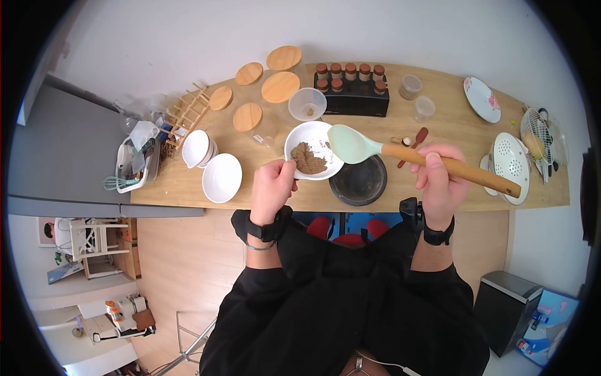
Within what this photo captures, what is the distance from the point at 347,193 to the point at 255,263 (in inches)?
10.95

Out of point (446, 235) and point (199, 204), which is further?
point (199, 204)

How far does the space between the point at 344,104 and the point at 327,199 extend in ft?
0.91

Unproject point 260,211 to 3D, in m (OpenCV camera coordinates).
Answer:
(-0.069, 0.024, 0.313)

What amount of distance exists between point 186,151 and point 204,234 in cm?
121.6

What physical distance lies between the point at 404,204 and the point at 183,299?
2.38m

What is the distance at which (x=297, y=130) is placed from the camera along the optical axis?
0.35 meters

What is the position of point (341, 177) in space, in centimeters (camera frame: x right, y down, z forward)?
(9.9, -5.1, 48.2)

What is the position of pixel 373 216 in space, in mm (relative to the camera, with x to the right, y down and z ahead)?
(410, 113, 1057)

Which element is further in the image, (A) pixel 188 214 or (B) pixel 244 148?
(A) pixel 188 214

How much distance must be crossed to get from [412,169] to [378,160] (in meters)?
0.22

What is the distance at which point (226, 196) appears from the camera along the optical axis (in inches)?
20.83

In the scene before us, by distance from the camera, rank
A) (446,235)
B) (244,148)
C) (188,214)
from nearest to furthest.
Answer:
(446,235)
(244,148)
(188,214)

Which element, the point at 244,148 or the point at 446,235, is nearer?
the point at 446,235

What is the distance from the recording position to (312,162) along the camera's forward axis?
1.198 feet

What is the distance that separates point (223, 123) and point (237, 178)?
0.845 ft

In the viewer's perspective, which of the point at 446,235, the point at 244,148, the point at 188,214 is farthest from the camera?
the point at 188,214

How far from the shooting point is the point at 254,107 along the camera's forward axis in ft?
1.51

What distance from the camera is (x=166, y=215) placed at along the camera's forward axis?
1.61 m

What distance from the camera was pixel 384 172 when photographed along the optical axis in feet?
1.36

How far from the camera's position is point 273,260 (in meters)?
0.35

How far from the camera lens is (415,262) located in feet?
1.00

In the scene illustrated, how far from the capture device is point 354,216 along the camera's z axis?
3.557ft
